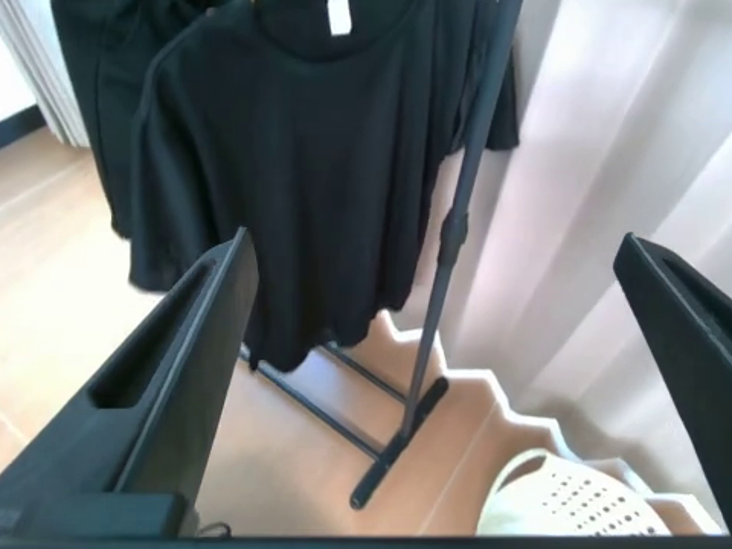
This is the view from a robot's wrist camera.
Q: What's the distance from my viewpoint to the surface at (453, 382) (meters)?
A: The depth is 1.324 meters.
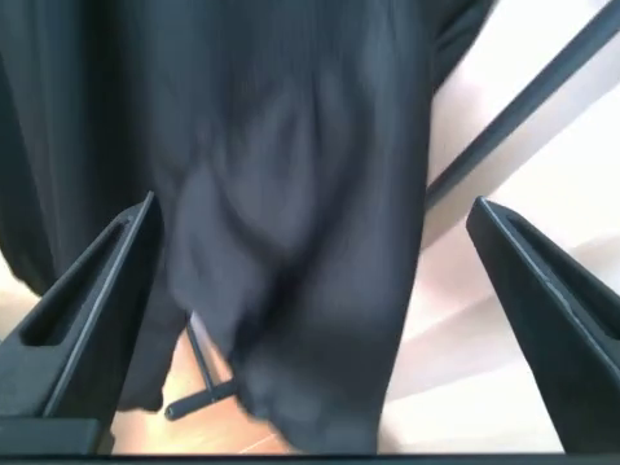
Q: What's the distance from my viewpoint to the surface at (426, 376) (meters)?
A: The depth is 0.878 meters.
